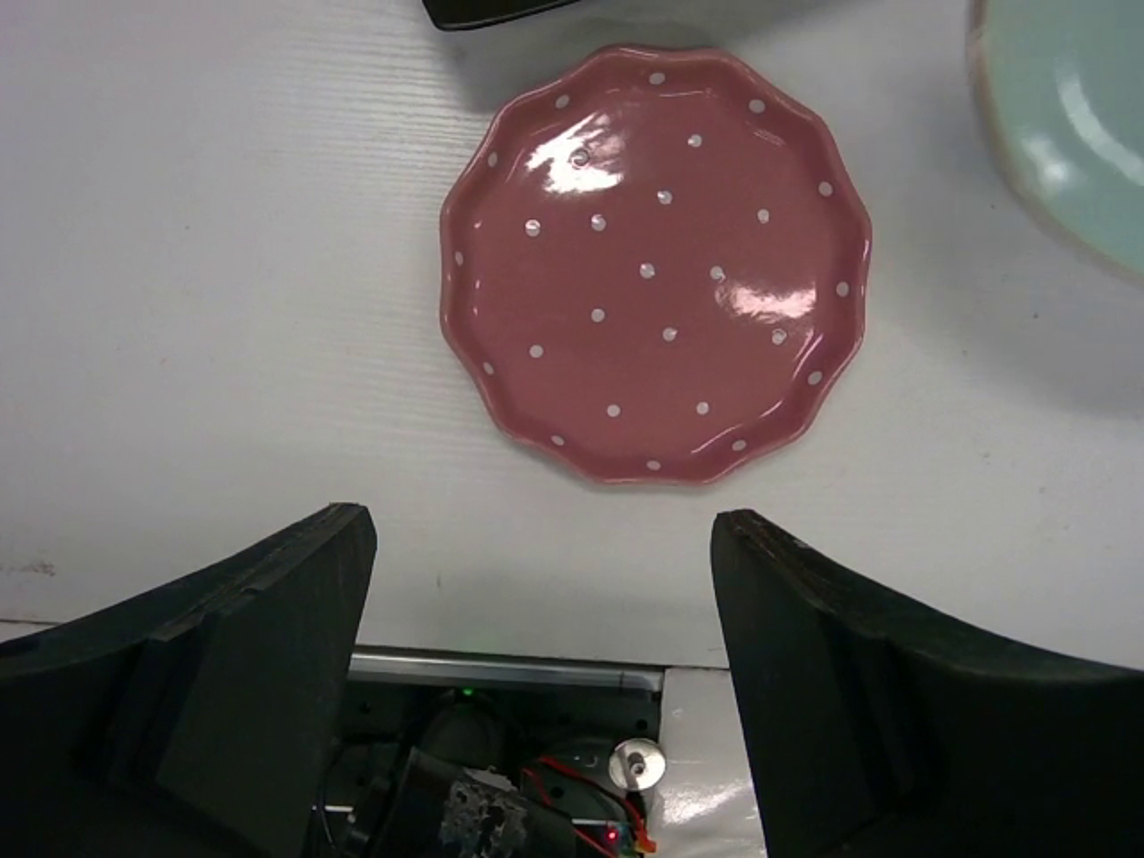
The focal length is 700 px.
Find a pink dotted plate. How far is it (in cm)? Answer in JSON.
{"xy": [656, 224], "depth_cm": 31.6}
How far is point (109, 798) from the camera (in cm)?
6.5
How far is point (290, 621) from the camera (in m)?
0.10
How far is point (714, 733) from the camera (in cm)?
36.1
